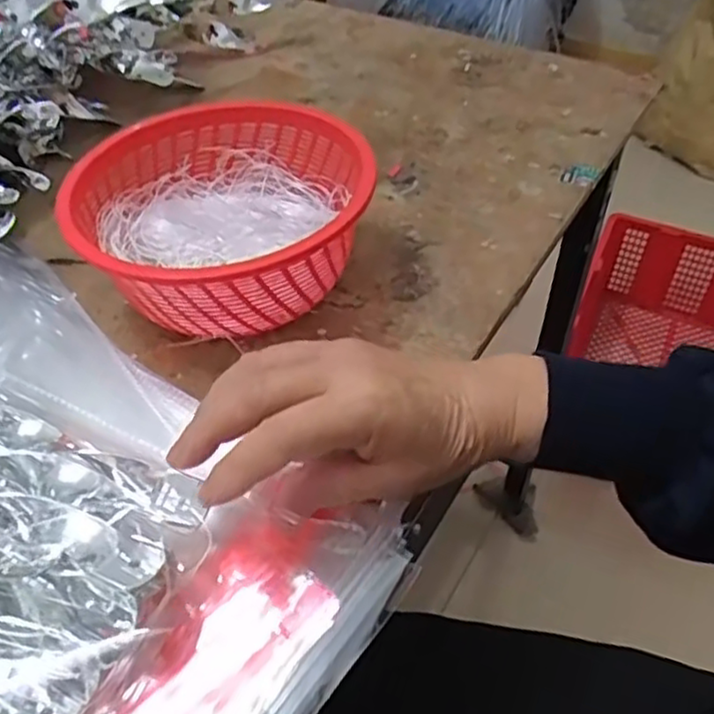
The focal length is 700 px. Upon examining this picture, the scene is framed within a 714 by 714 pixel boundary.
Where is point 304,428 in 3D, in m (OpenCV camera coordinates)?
(-0.021, 0.029, 0.283)

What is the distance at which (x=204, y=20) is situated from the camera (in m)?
0.688

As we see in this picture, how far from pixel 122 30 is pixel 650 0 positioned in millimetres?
1681

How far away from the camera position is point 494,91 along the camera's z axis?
2.087 feet

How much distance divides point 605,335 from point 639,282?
130mm

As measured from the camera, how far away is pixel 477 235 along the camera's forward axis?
0.491 metres

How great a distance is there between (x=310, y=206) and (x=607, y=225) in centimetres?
104.3

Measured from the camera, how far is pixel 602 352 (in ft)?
4.930

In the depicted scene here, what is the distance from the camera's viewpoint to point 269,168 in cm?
49.0

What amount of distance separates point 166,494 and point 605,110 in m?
0.500

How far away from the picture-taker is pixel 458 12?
1613 millimetres

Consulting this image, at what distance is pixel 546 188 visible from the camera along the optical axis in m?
0.529

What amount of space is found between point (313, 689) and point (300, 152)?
33.2cm

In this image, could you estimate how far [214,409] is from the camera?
0.982ft

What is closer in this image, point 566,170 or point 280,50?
point 566,170

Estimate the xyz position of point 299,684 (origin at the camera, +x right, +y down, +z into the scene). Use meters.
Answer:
(-0.024, 0.136, 0.293)

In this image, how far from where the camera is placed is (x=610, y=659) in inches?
17.44

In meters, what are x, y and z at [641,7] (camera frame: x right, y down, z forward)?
(0.751, -0.923, 1.860)

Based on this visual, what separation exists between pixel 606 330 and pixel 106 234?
1.260m

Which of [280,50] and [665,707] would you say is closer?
[665,707]

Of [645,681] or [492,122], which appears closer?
[645,681]

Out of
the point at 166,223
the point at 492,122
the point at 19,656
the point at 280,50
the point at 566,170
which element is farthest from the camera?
the point at 280,50

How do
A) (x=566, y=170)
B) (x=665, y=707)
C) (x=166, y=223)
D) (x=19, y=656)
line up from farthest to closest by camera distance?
1. (x=566, y=170)
2. (x=166, y=223)
3. (x=665, y=707)
4. (x=19, y=656)
